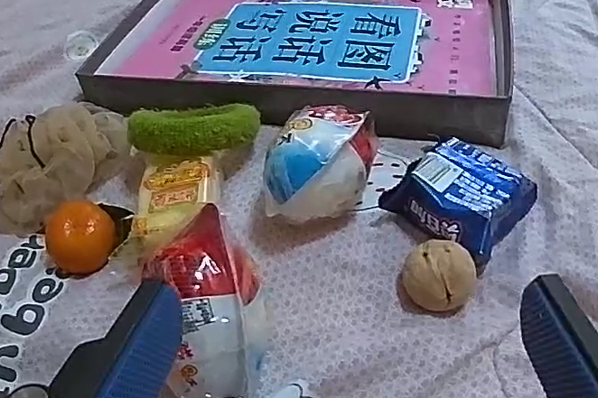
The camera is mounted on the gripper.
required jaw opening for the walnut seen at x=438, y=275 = 3.4 cm
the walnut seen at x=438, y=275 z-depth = 23.1 cm
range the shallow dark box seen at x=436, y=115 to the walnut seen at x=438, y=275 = 12.2 cm
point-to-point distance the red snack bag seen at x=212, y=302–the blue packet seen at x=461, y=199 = 13.1 cm
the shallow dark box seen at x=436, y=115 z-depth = 32.9 cm
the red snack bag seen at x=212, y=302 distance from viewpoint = 18.2 cm
